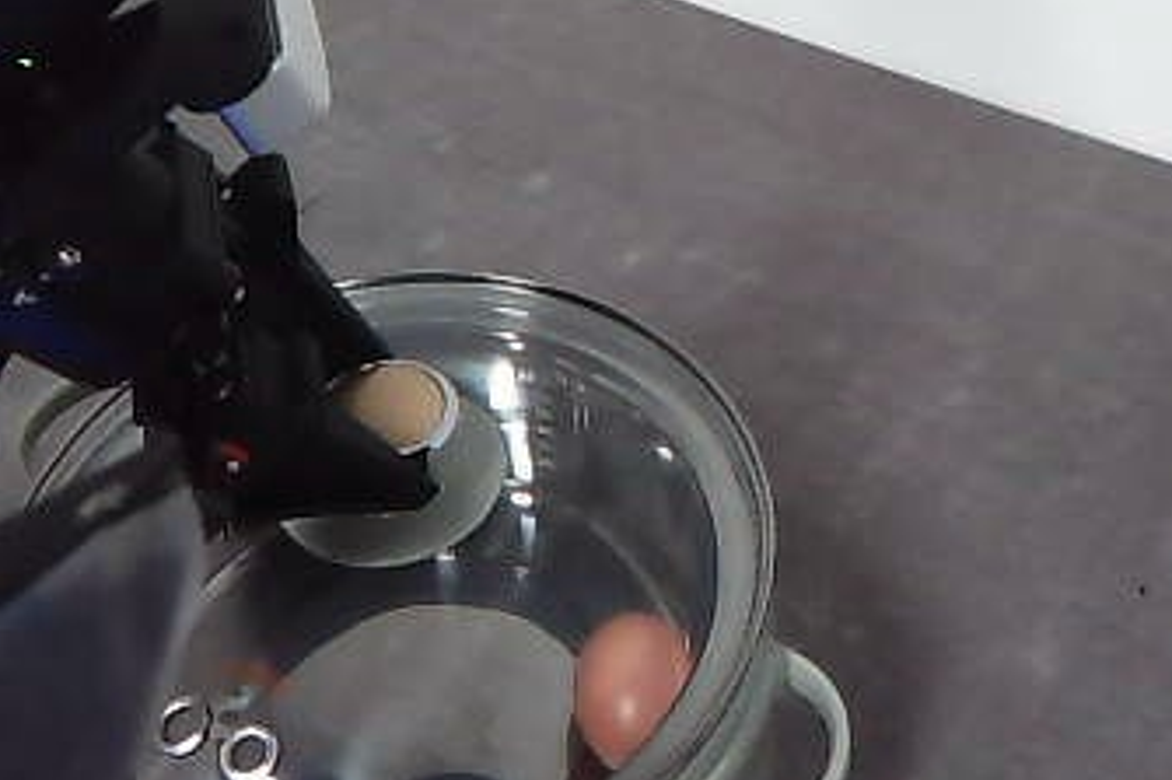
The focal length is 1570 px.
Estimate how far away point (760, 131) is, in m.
0.896
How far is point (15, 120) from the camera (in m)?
0.368
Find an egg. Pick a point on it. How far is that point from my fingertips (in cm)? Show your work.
Where the fingertips would meet: pixel (694, 480), depth ≈ 13.4 cm
Egg: pixel (634, 669), depth ≈ 52.1 cm
Ahead = object depth - fingertip depth = 52.1 - 13.4 = 38.7 cm
Right of the fingertips ≈ -2.0 cm
Down from the fingertips ≈ 13.7 cm
Total distance = √(ahead² + right² + down²) = √(38.7² + (-2.0)² + 13.7²) = 41.1 cm
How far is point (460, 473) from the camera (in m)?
0.467
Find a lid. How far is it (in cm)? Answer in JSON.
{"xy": [369, 743], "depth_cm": 57.1}
